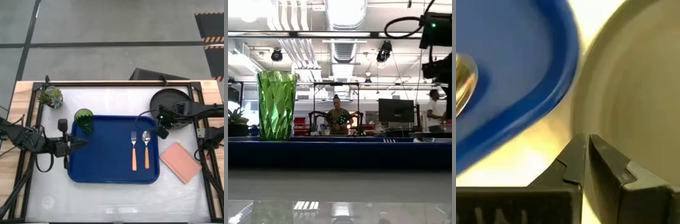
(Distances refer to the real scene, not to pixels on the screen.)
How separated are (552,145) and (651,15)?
15.0cm

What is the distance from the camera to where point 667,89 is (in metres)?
0.19

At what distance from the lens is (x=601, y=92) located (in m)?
0.18

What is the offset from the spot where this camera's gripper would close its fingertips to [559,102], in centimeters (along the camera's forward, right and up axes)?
(6.8, -1.9, 2.6)

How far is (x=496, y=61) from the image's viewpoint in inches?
7.06

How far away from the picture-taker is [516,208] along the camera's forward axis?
0.116 feet

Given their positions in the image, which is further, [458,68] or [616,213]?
[458,68]

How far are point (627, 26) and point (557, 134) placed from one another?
0.383 feet

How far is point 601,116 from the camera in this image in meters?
0.18

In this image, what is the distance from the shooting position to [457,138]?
0.18 metres

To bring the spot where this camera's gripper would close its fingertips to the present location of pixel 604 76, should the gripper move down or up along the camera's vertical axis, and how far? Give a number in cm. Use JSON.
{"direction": "up", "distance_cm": 5.0}

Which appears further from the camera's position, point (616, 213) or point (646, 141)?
point (646, 141)

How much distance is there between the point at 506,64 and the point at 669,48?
0.502ft

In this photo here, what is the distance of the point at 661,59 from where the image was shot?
0.19 m

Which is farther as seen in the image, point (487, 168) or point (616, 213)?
point (487, 168)

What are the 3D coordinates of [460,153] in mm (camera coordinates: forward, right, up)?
(166, -88, -34)

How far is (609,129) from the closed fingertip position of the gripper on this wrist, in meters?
0.08

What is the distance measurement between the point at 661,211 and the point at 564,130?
5.83 inches

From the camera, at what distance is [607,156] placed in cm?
7.8

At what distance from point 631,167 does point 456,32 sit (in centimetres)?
18.0

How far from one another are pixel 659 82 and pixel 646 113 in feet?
0.10

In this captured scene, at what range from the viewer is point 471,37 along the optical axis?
175 millimetres

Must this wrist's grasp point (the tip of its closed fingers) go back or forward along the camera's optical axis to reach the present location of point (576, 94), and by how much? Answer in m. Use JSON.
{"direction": "forward", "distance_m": 0.069}

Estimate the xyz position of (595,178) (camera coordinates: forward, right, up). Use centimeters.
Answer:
(8.7, 1.2, -2.8)

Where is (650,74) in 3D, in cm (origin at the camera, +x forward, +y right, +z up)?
(18.8, 7.7, 3.5)
